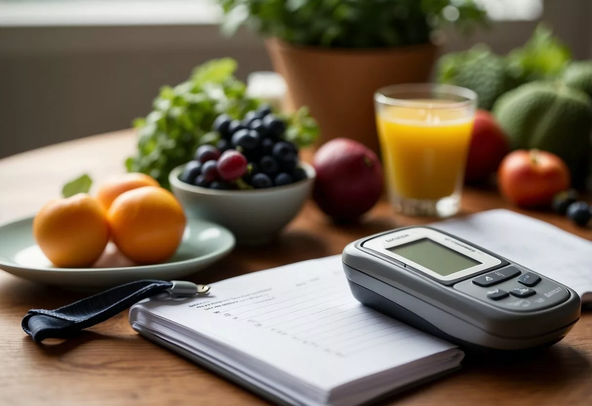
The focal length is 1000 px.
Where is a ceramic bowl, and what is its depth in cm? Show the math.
Position in the image: (246, 206)
Edge pixels: (180, 202), (301, 207)
Size in the image = √((301 - 180)² + (207 - 202)²) = 121 px
Physical size ≈ 8.7 cm
Depth = focal length × physical size / size in the image = 1000 × 8.7 / 121 = 71.9 cm
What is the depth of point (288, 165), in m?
0.739
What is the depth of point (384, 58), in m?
0.865
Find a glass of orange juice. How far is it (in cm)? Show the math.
Position in the image: (425, 145)
Edge pixels: (424, 83), (425, 214)
Size in the image = √((425 - 424)² + (214 - 83)²) = 131 px
Physical size ≈ 10.6 cm
Depth = focal length × physical size / size in the image = 1000 × 10.6 / 131 = 80.9 cm
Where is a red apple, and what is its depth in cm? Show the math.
Position in the image: (347, 178)
Edge pixels: (344, 138), (349, 220)
Size in the image = √((349 - 344)² + (220 - 138)²) = 82 px
Physical size ≈ 6.4 cm
Depth = focal length × physical size / size in the image = 1000 × 6.4 / 82 = 78.0 cm
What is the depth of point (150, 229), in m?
0.654
